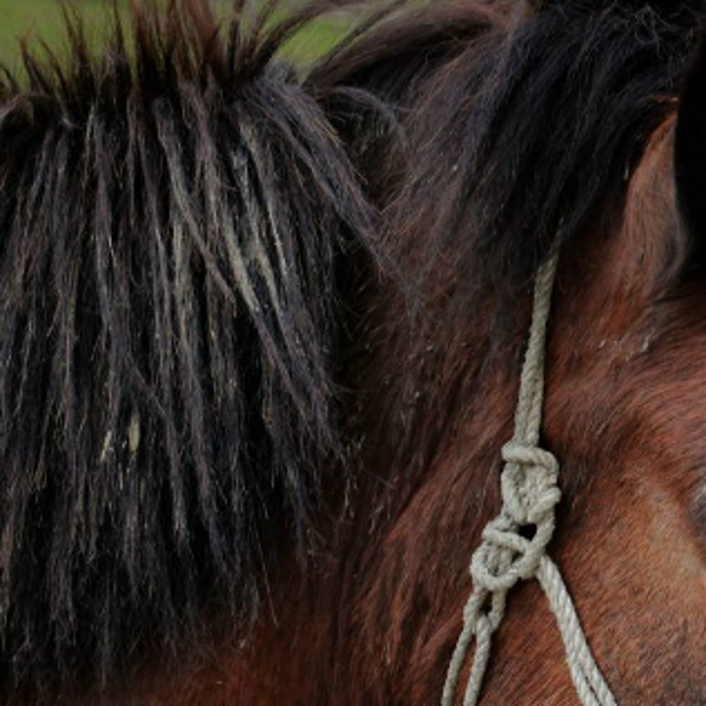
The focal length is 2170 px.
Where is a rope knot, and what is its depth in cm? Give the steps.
Pixel: (517, 526)
Edges: (491, 629), (542, 448)
Apparent size = sqrt((542 - 491)**2 + (629 - 448)**2) = 188 px
Actual size ~ 7.7 cm
Distance = focal length * actual size / apparent size = 2170 * 7.7 / 188 = 88.9 cm
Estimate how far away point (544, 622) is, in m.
0.893
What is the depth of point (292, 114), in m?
0.974
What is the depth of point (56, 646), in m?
0.937
